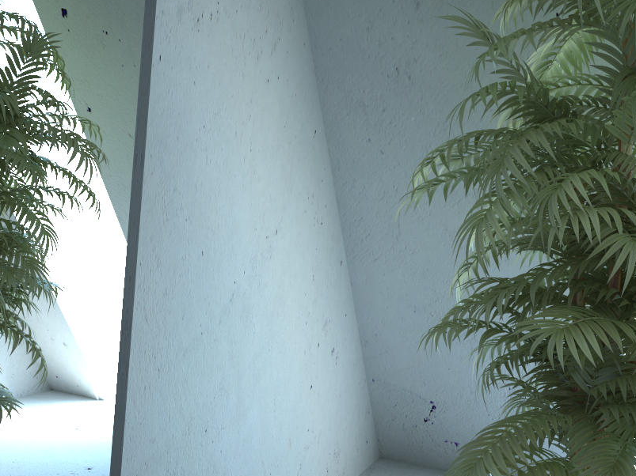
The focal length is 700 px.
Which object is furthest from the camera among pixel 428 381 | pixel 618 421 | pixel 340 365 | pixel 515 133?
pixel 428 381

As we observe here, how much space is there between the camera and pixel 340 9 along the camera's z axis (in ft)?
7.72

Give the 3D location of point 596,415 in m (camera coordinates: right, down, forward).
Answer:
(0.60, 0.38, 1.49)

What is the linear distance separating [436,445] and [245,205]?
1.96 metres

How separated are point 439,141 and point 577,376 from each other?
46.6 inches

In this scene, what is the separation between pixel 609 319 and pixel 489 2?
1.20 meters

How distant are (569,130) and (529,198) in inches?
13.9

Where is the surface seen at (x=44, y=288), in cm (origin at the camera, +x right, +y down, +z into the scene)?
(-55, 10, 140)

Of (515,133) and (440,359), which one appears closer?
(515,133)

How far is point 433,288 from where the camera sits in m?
2.91

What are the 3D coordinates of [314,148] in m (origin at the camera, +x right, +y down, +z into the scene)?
(-0.01, -0.33, 2.58)

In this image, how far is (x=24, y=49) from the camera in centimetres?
132

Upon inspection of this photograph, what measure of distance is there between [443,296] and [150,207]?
157 cm

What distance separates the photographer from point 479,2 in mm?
2183

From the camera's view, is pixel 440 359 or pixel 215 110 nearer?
pixel 215 110

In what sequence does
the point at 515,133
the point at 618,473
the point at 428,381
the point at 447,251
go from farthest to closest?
the point at 428,381
the point at 447,251
the point at 515,133
the point at 618,473

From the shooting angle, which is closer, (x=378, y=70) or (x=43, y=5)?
(x=43, y=5)

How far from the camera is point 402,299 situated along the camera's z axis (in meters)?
3.01

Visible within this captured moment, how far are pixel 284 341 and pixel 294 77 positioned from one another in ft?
2.97

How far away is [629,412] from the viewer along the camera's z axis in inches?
56.7

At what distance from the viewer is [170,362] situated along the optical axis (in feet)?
5.94

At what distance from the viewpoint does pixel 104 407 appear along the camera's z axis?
1.60 metres

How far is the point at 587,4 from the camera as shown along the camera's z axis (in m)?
1.55
